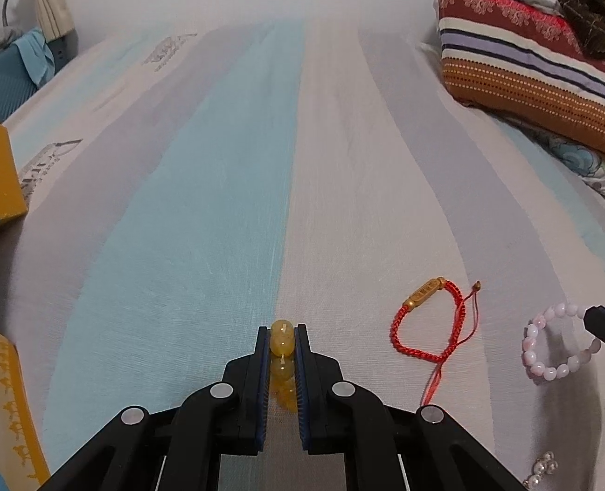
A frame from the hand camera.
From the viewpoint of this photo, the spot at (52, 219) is 21.5 centimeters away.
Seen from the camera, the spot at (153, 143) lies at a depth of 30.7 centimeters.
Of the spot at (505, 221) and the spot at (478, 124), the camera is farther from the spot at (478, 124).
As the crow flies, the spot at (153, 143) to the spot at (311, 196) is 21.6 centimeters.
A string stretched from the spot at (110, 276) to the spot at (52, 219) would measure 13.3 centimeters.
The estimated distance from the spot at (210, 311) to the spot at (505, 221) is 31.7 centimeters.
